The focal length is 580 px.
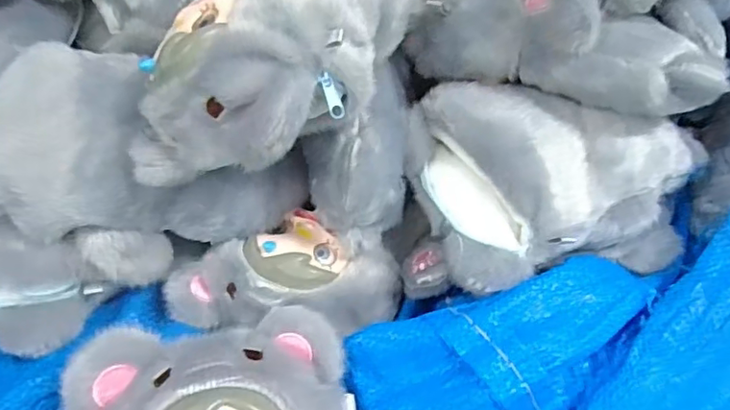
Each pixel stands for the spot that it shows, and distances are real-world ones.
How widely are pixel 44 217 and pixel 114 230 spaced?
0.114 ft

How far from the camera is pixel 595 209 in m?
0.32

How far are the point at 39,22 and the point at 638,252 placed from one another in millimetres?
396

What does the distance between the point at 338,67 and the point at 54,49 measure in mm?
174

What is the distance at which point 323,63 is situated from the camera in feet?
0.83

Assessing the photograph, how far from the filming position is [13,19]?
0.35 metres

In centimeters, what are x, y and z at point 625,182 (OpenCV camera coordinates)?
(14.8, -1.3, 32.6)

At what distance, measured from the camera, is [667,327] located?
0.998 feet

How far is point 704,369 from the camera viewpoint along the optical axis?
311mm

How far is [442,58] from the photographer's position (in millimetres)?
348

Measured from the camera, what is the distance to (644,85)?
0.30 meters

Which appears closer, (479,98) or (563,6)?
(563,6)

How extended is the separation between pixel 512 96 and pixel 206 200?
0.614 feet

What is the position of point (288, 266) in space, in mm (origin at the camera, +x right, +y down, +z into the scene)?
(-44, 35, 331)

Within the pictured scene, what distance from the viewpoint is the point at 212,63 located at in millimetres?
247

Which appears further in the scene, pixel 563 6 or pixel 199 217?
pixel 199 217

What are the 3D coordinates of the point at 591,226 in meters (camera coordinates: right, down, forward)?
(0.127, 0.012, 0.324)

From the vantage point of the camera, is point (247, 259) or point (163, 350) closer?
point (163, 350)

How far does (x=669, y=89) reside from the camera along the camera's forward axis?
305 mm

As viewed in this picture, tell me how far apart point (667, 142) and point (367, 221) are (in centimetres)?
19.0

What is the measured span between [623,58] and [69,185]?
0.979ft
